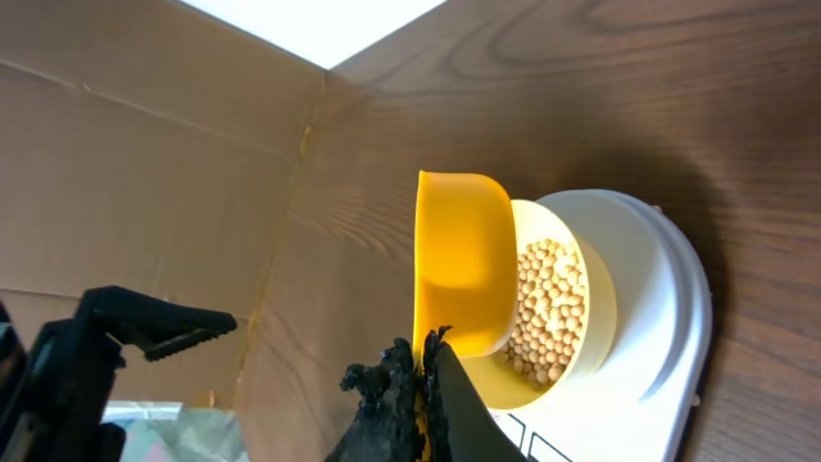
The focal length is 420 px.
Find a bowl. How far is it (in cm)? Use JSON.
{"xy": [508, 395], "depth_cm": 24.0}
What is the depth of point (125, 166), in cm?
79.6
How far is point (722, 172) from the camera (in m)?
0.232
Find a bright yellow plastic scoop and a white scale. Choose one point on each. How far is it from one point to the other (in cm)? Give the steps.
Bright yellow plastic scoop: at (466, 230), depth ≈ 12.9 cm
White scale: at (611, 421), depth ≈ 22.7 cm
Difference in the image plane ≈ 14.1 cm
Depth difference = 22.7 - 12.9 = 9.8 cm
Total distance = √(difference in the image plane² + depth difference²) = √(14.1² + 9.8²) = 17.2 cm
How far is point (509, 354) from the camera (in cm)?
26.9
